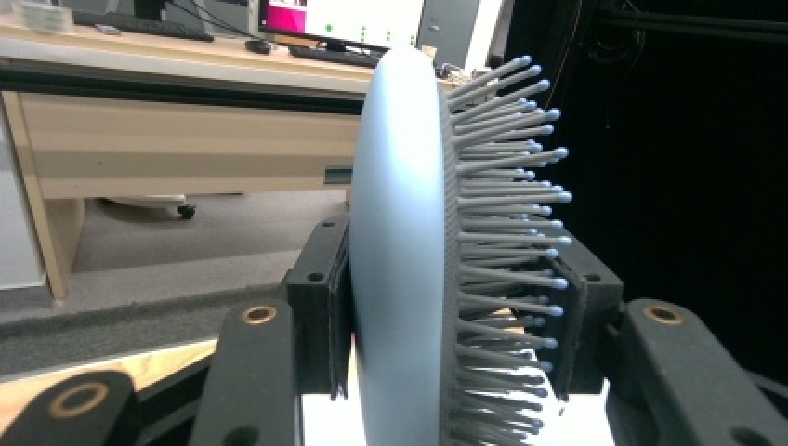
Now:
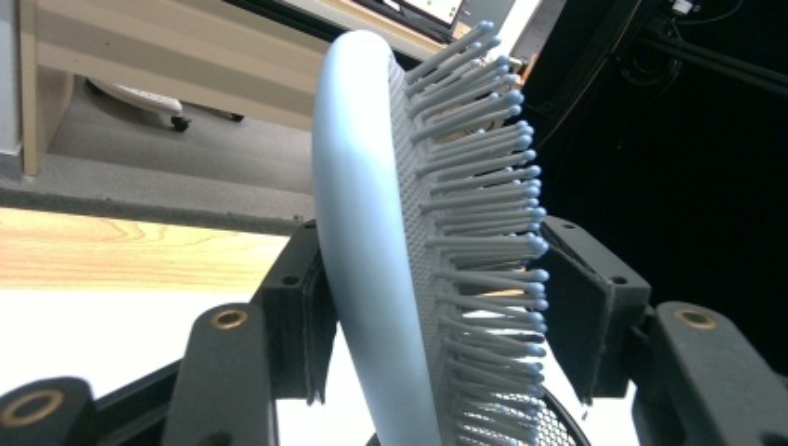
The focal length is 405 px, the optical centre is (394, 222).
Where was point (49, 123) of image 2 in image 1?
[67, 246]
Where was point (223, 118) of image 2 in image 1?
[225, 196]
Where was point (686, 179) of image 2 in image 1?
[682, 143]
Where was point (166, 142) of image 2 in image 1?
[177, 232]
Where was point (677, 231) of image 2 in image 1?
[688, 197]
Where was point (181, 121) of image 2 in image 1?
[187, 209]
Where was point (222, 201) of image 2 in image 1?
[239, 276]
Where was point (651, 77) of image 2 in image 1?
[619, 52]
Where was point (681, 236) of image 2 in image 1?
[694, 201]
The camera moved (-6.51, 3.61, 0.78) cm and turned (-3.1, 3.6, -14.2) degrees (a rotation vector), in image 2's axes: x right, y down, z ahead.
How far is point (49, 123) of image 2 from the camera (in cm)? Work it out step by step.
Match in image 1: (67, 246)
Lens distortion: small
Corrected for the turn = (67, 246) rotated by (3.1, -3.6, 14.2) degrees = (29, 136)
Disparity in x = 29 - 49 = -20 px
Pixels from centre = 29 - 394 = -365 px
Depth = (focal length * move right - pixels from centre * move ahead) / disparity = (405 * (-6.51) - (-365) * 0.78) / (-20) = (-2636.55 - (-284.7)) / (-20) = -2351.85 / (-20) = 117.6 cm
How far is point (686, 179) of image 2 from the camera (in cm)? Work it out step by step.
Match in image 1: (682, 143)
Lens distortion: small
Corrected for the turn = (682, 143) rotated by (3.1, -3.6, 14.2) degrees = (660, 192)
Disparity in x = 660 - 686 = -26 px
Pixels from centre = 660 - 394 = 266 px
Depth = (focal length * move right - pixels from centre * move ahead) / disparity = (405 * (-6.51) - 266 * 0.78) / (-26) = (-2636.55 - 207.48) / (-26) = -2844.03 / (-26) = 109.4 cm
